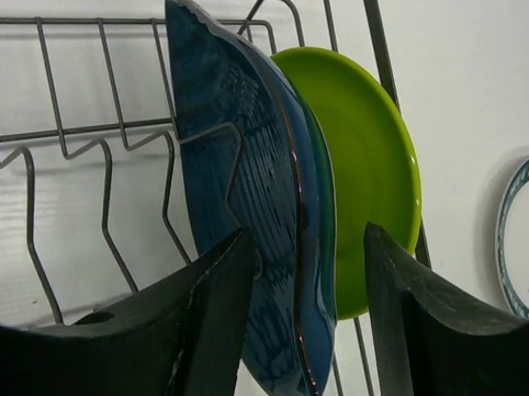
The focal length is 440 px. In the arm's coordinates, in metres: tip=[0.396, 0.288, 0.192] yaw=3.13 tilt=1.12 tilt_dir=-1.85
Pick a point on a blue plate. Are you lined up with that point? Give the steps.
Blue plate: pixel (286, 183)
Where the gripper would land if lowered vertically: (307, 237)
Error right in the picture ≈ -0.007 m
Error up in the picture ≈ 0.019 m
Picture right, in the arm's axes = (cos(yaw), sin(yaw)) = (cos(3.13), sin(3.13)) = (-1.000, 0.012)
Picture up, in the arm's axes = (-sin(yaw), cos(yaw)) = (-0.012, -1.000)
Move = error right × picture right + error up × picture up = -0.007 × (-1.000, 0.012) + 0.019 × (-0.012, -1.000) = (0.007, -0.019) m
Target = tip + move = (0.396, 0.288) + (0.007, -0.019) = (0.403, 0.269) m
Distance to move = √(0.007² + (-0.019)²) = 0.02025 m
Lined up (within 0.02 m)? 0.02025 ≥ 0.02, so no
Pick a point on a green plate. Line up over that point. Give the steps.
Green plate: pixel (372, 155)
Where the gripper would land if lowered vertically: (307, 237)
Error right in the picture ≈ 0.053 m
Error up in the picture ≈ 0.043 m
Picture right, in the arm's axes = (cos(yaw), sin(yaw)) = (cos(3.13), sin(3.13)) = (-1.000, 0.012)
Picture up, in the arm's axes = (-sin(yaw), cos(yaw)) = (-0.012, -1.000)
Move = error right × picture right + error up × picture up = 0.053 × (-1.000, 0.012) + 0.043 × (-0.012, -1.000) = (-0.054, -0.042) m
Target = tip + move = (0.396, 0.288) + (-0.054, -0.042) = (0.342, 0.246) m
Distance to move = √((-0.054)² + (-0.042)²) = 0.068 m
Lined up already (within 0.02 m)? 0.068 ≥ 0.02, so no
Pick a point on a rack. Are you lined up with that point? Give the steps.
Rack: pixel (153, 131)
Where the gripper would land if lowered vertically: (307, 237)
Error right in the picture ≈ -0.037 m
Error up in the picture ≈ 0.074 m
Picture right, in the arm's axes = (cos(yaw), sin(yaw)) = (cos(3.13), sin(3.13)) = (-1.000, 0.012)
Picture up, in the arm's axes = (-sin(yaw), cos(yaw)) = (-0.012, -1.000)
Move = error right × picture right + error up × picture up = -0.037 × (-1.000, 0.012) + 0.074 × (-0.012, -1.000) = (0.036, -0.074) m
Target = tip + move = (0.396, 0.288) + (0.036, -0.074) = (0.432, 0.214) m
Distance to move = √(0.036² + (-0.074)²) = 0.082 m
Lined up (within 0.02 m)? 0.082 ≥ 0.02, so no
